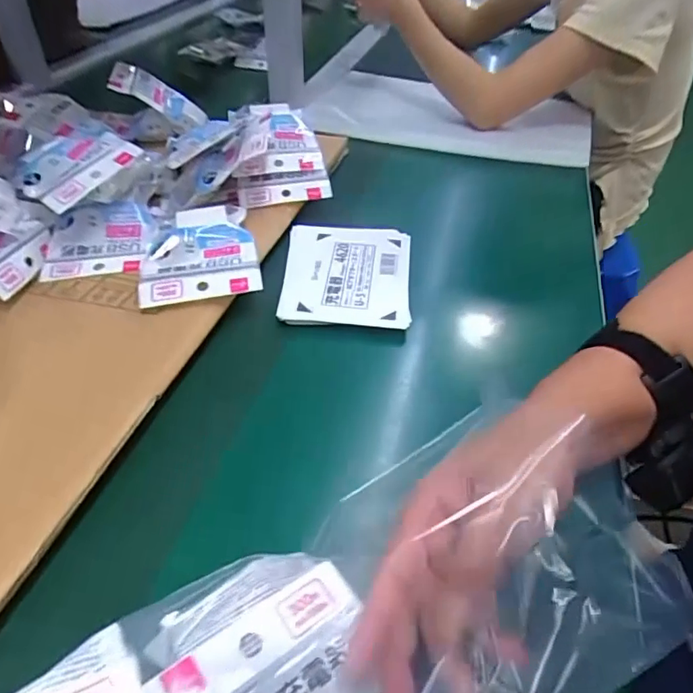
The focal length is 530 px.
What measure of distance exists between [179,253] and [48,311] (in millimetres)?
117

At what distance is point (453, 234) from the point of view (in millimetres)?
809

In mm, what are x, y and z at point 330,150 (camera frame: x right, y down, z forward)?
(-21, -260, 710)

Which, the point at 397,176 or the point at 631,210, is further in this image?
the point at 631,210

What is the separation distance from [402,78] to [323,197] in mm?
474

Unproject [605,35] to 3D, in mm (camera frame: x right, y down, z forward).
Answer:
(296, -355, 609)

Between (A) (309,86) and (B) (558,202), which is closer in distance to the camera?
(B) (558,202)

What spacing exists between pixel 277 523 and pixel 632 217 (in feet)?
2.738

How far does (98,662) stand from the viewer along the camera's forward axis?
21.6 cm

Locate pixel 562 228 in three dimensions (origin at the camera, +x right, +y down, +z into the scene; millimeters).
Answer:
(333, -181, 821)

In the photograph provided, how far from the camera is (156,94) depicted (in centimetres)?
67.2

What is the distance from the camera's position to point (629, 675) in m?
0.237

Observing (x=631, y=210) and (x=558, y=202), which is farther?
(x=631, y=210)

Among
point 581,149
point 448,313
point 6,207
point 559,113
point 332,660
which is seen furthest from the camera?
point 448,313

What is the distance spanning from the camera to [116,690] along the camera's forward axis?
0.203m

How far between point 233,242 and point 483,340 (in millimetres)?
604

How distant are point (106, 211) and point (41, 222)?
59mm

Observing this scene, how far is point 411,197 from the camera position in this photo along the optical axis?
734mm

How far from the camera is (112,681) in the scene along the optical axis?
205 mm

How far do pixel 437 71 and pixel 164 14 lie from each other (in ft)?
3.499

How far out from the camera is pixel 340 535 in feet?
1.549

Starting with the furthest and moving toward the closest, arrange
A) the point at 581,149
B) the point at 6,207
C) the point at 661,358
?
the point at 581,149, the point at 6,207, the point at 661,358

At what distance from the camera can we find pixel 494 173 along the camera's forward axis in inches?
28.26
